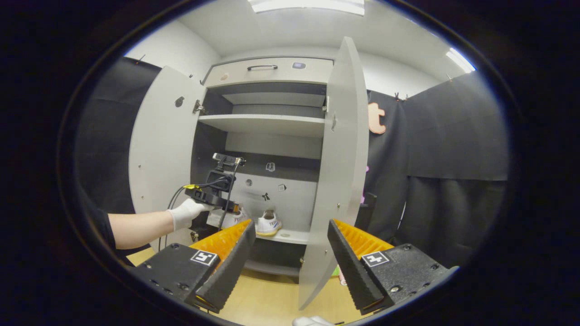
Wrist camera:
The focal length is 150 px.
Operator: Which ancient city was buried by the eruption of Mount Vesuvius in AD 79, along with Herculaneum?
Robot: Pompeii
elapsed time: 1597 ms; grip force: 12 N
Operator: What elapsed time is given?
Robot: The elapsed time is 1597 ms.
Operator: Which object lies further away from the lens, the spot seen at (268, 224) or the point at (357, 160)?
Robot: the spot seen at (268, 224)
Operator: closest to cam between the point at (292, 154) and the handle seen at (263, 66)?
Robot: the handle seen at (263, 66)
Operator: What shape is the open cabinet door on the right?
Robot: It is a tall, flat rectangle, seen at an angle.
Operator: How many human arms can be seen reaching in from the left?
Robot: One
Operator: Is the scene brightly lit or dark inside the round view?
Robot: Brightly lit
